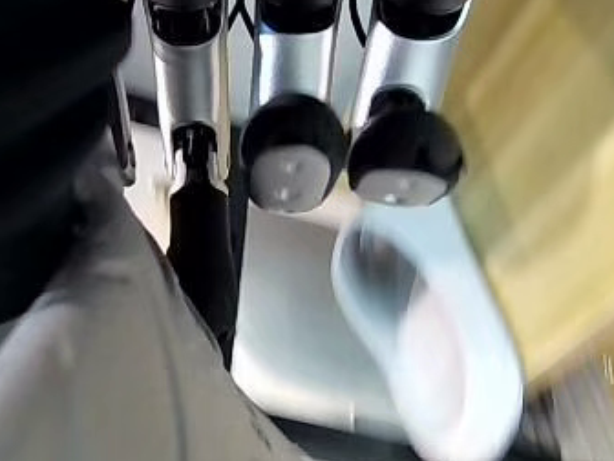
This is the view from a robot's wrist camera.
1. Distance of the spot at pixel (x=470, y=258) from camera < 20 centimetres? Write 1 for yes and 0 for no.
0
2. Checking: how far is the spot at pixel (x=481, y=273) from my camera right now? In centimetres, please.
34.9 centimetres
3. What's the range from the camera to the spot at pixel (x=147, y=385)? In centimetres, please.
6.7 centimetres
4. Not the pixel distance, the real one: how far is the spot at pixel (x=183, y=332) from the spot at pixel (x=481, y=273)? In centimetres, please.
30.0 centimetres
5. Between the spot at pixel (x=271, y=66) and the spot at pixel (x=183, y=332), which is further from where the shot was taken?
the spot at pixel (x=271, y=66)
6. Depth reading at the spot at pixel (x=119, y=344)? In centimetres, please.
6.3 centimetres
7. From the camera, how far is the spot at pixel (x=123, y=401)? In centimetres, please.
6.3 centimetres
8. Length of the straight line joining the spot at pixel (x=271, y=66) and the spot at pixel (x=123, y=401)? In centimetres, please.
8.5 centimetres
